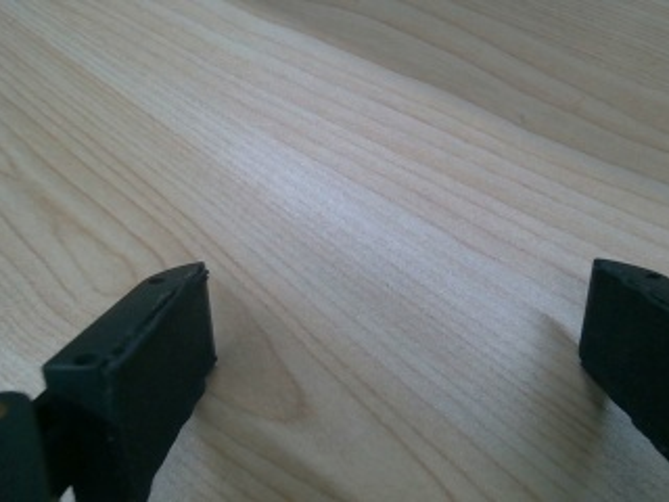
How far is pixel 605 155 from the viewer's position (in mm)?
125

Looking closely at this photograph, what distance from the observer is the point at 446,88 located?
139 mm

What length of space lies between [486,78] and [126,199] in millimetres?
112

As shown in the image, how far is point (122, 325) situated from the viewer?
66mm

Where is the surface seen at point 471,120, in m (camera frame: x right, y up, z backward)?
(0.041, 0.039, -0.133)

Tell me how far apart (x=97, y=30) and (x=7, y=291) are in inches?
3.80

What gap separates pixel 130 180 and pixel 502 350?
105 mm

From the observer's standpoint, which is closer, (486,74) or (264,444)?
(264,444)

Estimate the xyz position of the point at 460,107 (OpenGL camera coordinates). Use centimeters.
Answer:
(3.8, 4.3, -13.5)

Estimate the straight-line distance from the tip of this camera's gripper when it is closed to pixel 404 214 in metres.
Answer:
0.017

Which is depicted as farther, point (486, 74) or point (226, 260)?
point (486, 74)

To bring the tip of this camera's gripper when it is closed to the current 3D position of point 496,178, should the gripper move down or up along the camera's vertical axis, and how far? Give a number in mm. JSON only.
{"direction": "up", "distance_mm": 26}

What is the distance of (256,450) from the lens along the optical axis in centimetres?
9.2

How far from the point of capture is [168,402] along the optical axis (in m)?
0.071

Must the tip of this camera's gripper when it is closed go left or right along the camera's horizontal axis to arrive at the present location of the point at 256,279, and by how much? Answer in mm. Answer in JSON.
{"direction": "left", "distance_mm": 34}

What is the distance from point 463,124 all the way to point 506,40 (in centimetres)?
4.3

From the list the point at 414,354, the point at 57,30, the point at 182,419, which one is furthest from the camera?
the point at 57,30

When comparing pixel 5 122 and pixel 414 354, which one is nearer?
pixel 414 354

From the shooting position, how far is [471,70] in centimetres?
14.3

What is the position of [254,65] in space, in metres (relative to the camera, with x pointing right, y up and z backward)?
(-0.026, 0.059, -0.147)

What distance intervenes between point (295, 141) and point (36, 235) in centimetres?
7.1

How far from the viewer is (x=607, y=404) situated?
9.3 cm

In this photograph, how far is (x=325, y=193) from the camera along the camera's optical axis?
4.80 inches

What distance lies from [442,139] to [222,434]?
9.5 centimetres

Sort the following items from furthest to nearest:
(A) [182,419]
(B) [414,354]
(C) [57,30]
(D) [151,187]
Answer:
(C) [57,30] > (D) [151,187] > (B) [414,354] > (A) [182,419]

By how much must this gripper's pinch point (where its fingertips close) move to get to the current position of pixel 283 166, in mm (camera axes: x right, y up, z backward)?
(-29, 30, -15)

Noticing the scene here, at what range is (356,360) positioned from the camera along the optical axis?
3.94 inches
